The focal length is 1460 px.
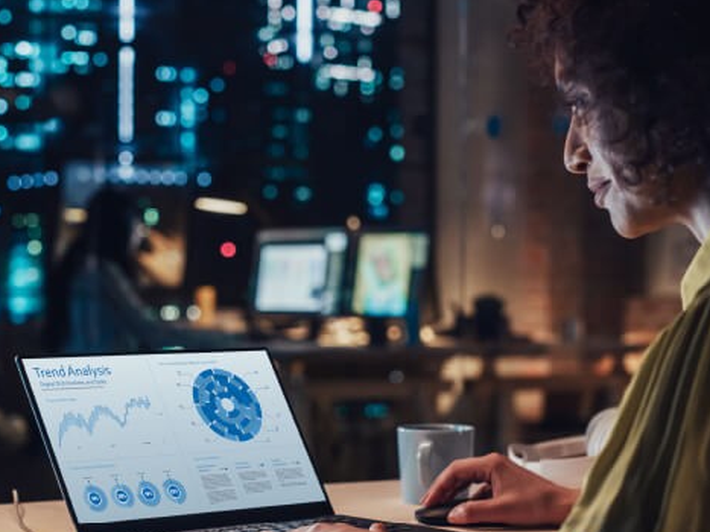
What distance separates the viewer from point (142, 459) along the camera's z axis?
163cm

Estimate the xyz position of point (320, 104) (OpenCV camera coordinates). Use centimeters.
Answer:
(-18, -84, 759)

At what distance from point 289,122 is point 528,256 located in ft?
5.29

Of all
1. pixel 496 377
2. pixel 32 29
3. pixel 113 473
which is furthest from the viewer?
pixel 496 377

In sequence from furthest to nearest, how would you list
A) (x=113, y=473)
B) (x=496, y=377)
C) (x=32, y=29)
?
(x=496, y=377) → (x=32, y=29) → (x=113, y=473)

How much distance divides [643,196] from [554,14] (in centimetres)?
19

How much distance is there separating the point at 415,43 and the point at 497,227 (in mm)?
1096

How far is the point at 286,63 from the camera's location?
7444 mm

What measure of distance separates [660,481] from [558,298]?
7.19m

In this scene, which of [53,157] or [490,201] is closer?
[53,157]

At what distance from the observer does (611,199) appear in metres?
1.36

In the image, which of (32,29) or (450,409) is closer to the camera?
(32,29)

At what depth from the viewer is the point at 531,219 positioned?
8.13 metres

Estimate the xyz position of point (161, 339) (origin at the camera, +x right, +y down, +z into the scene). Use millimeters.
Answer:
(-776, 296, 5870)

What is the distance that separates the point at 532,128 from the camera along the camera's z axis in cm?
807

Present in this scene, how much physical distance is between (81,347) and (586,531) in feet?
15.7

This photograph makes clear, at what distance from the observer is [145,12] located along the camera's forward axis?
6.59 m

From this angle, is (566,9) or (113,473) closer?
(566,9)

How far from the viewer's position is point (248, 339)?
21.1 feet

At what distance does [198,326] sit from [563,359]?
2.13 metres

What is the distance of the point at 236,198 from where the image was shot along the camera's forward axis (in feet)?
22.9

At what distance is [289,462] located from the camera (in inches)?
68.8

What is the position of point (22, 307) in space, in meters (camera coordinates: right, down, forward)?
(-1.26, 0.16, 5.51)
